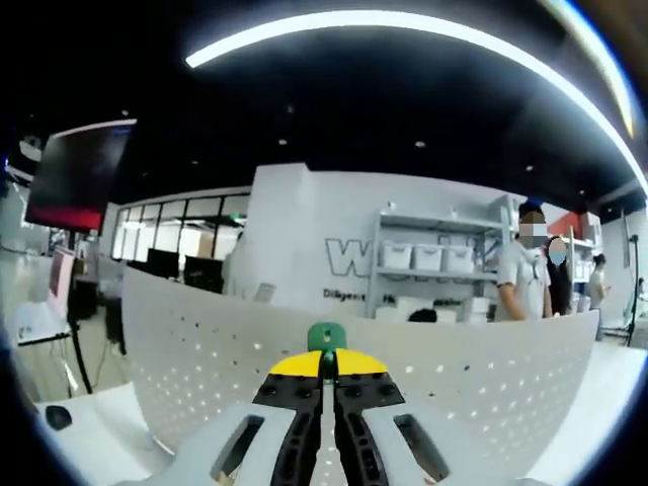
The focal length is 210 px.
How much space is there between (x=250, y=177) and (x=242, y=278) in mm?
1799

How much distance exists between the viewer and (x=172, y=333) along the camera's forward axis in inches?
7.53

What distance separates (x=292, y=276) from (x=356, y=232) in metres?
0.979

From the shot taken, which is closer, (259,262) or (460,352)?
(460,352)

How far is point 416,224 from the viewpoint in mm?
2215

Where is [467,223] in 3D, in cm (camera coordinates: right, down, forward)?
(151.3, -30.1, 197.1)

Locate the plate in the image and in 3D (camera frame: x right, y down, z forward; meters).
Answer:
(456, 385), at (0.107, 0.112, 0.129)

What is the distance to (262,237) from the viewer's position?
2628mm

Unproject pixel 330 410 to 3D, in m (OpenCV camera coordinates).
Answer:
(0.002, 0.139, 0.149)

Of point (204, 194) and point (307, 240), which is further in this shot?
point (204, 194)

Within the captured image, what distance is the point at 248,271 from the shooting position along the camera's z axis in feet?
8.307

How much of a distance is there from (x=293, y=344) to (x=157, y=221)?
5542 mm

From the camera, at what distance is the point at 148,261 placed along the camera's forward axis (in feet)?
6.534

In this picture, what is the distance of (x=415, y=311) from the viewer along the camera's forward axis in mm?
2132

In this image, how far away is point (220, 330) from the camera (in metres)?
0.177

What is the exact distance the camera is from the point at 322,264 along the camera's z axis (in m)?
2.720

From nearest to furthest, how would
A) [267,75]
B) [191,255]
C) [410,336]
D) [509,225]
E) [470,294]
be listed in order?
[410,336] → [267,75] → [509,225] → [470,294] → [191,255]

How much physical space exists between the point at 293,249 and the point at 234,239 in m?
1.531
